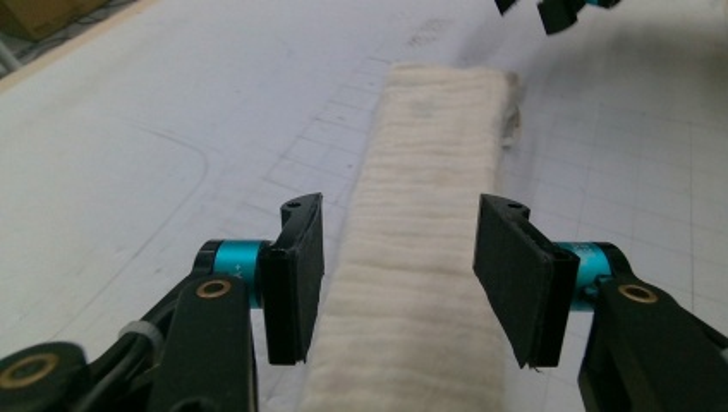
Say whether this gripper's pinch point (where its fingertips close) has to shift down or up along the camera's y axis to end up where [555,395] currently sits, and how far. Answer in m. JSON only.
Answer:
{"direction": "down", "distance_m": 0.064}

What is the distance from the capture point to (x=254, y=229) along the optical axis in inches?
7.80

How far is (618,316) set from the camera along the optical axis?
60 millimetres

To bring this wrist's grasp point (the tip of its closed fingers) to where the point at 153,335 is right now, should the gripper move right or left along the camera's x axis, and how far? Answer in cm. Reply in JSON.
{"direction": "left", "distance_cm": 4.6}

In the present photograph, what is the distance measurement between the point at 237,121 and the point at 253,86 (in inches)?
1.55

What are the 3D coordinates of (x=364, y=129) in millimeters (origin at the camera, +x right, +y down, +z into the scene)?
(0, -49, 240)

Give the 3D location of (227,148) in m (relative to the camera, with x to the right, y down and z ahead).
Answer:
(-0.088, -0.037, 0.239)

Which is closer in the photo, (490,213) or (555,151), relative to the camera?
(490,213)

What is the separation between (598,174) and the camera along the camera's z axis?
0.667 ft

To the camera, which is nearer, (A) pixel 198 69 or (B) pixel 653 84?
(B) pixel 653 84

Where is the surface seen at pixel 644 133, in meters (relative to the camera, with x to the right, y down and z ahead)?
(0.167, -0.043, 0.220)

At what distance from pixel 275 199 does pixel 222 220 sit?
1.20 inches

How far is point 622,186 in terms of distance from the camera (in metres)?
0.197

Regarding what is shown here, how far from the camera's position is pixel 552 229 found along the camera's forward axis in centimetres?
18.4

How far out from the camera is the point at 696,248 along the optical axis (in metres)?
0.172

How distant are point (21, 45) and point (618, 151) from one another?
8.051 feet

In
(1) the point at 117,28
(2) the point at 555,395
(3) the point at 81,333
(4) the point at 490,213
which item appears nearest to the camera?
(4) the point at 490,213

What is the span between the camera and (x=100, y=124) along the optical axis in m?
0.265

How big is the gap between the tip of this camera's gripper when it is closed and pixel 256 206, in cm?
11.7

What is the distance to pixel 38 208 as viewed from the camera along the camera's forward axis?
219mm

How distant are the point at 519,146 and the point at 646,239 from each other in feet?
0.262

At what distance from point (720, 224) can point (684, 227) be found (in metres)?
0.017

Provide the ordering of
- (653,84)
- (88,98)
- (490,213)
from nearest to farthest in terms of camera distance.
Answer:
(490,213) < (653,84) < (88,98)

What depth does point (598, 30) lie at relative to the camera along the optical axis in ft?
0.958

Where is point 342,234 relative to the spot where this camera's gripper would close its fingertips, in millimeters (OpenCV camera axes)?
(-20, 6, 66)

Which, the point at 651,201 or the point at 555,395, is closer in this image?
the point at 555,395

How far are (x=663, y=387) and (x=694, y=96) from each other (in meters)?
0.271
